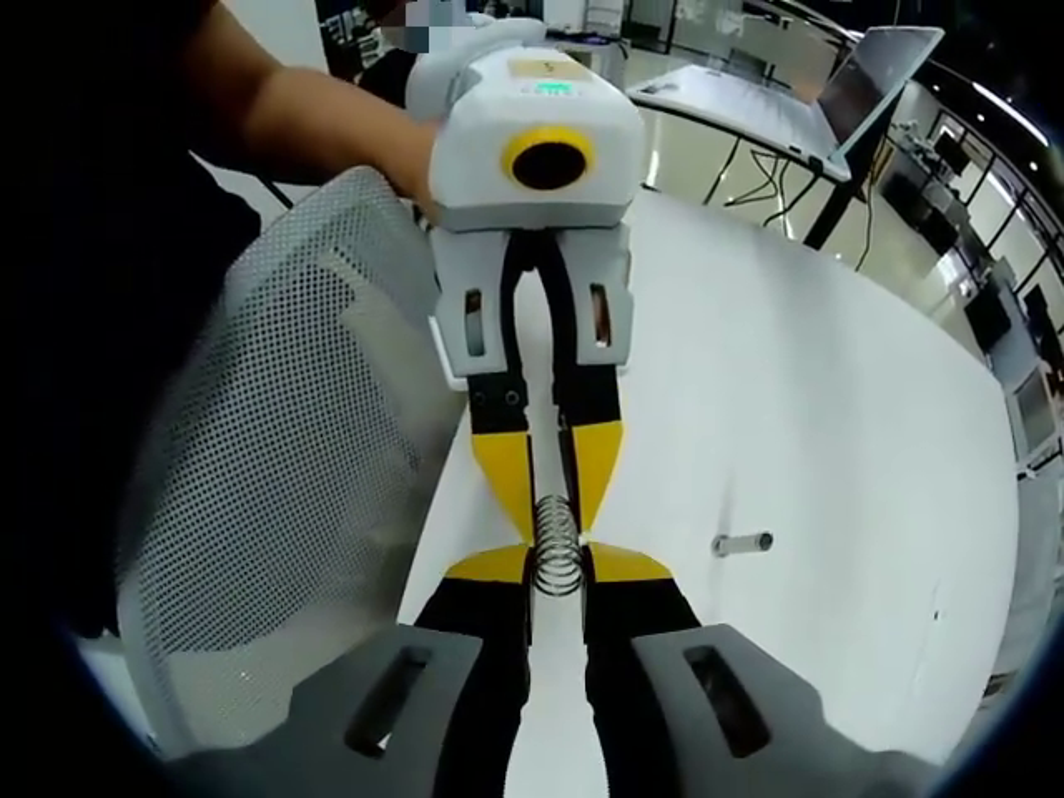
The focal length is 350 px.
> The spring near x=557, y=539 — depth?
0.12 meters.
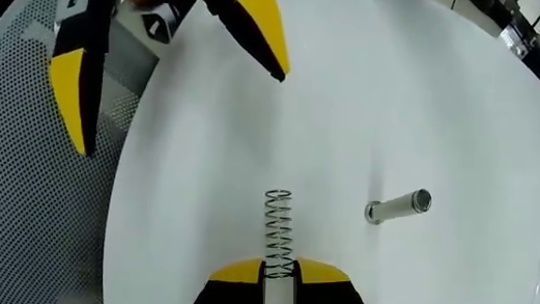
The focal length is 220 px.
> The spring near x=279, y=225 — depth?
0.14 meters.
